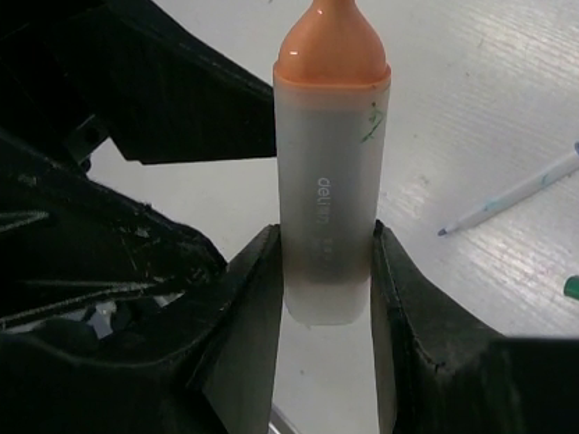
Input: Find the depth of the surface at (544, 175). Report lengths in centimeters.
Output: 31.5 centimeters
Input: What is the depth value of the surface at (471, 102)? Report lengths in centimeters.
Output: 34.8 centimeters
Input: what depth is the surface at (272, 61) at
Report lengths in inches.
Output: 18.7 inches
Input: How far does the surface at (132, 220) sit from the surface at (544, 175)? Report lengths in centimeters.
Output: 27.6 centimeters
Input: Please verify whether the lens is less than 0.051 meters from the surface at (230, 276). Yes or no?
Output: no
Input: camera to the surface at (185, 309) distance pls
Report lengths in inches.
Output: 3.7 inches
